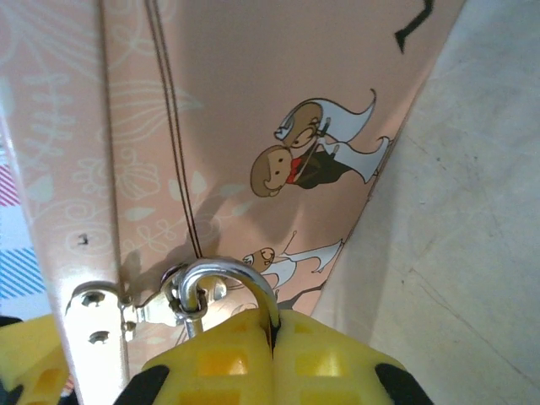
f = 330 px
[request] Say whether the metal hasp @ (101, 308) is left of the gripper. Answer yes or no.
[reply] Yes.
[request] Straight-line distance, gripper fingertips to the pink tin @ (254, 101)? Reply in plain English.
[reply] Straight-line range from the fingertips to the pink tin @ (254, 101): 62 mm.
